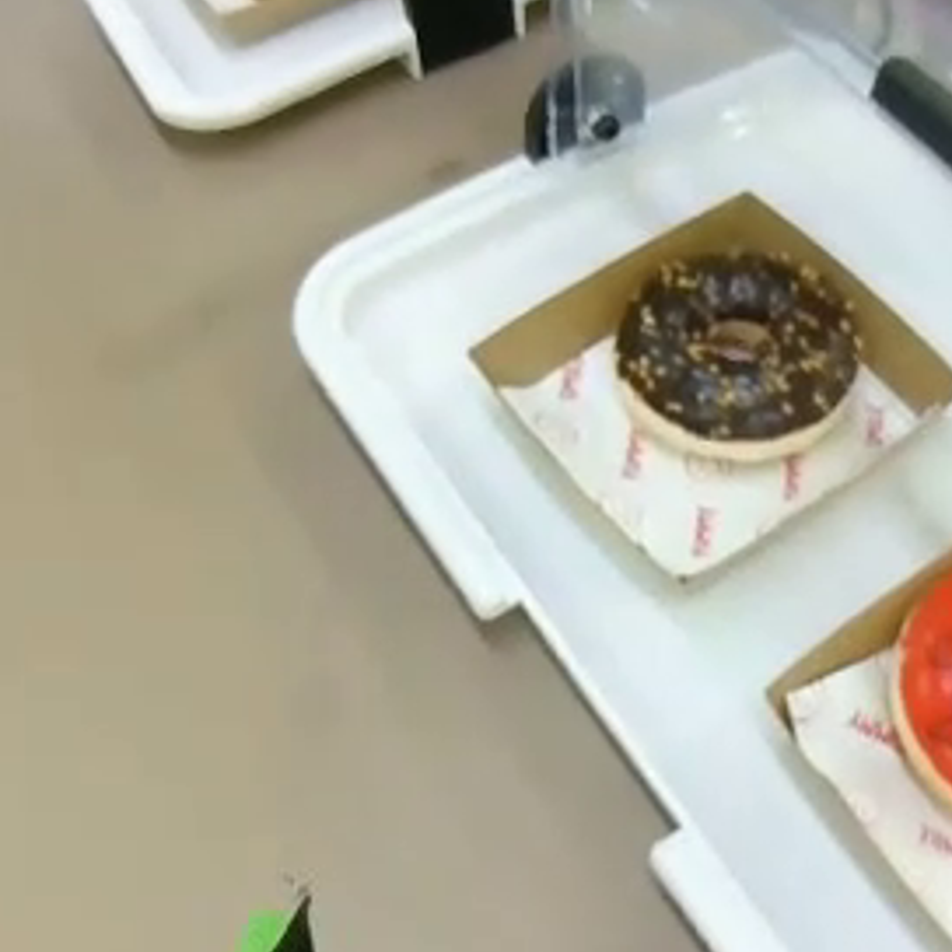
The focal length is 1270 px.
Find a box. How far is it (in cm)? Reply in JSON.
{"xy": [645, 488], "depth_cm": 47.2}
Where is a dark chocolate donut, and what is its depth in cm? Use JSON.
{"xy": [736, 348], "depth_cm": 47.7}
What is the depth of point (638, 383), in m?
0.471
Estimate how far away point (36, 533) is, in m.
0.471
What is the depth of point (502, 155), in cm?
56.4
